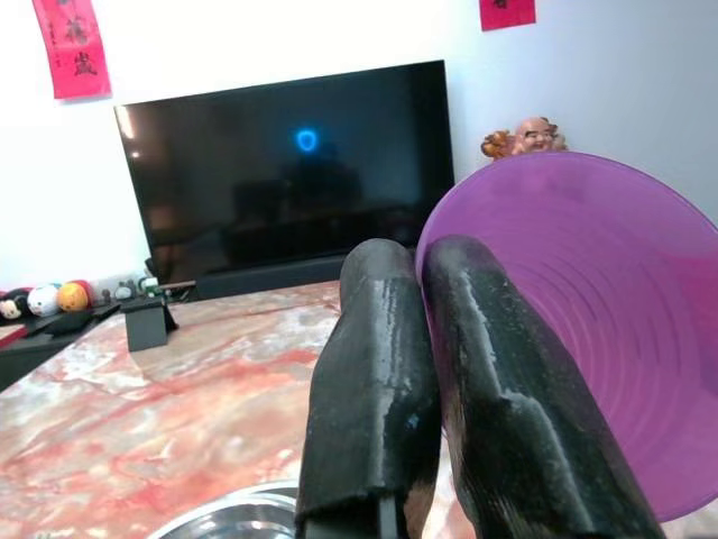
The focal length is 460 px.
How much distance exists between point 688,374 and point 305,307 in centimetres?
72.5

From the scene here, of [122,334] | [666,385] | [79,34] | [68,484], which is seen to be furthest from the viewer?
[79,34]

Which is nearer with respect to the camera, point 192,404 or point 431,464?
point 431,464

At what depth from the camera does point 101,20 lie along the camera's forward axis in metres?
1.429

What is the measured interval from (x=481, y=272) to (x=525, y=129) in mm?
1455

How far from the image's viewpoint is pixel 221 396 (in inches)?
20.88

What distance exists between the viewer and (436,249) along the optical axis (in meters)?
0.091

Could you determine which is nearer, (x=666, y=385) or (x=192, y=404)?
(x=666, y=385)

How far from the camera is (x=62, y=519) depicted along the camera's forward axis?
37.1cm

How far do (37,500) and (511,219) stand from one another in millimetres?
480

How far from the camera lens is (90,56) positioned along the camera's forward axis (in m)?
1.456

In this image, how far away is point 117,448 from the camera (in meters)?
0.458

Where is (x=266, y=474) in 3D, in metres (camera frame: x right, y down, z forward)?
(-0.077, 0.176, 0.385)

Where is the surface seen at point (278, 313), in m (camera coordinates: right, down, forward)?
(-0.138, 0.081, 0.798)

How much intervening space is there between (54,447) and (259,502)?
1.053 feet

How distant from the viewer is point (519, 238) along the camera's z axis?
0.120 m

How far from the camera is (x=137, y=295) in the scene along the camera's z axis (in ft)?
5.315

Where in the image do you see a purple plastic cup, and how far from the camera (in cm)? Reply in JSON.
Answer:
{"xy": [585, 325], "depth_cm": 12.7}
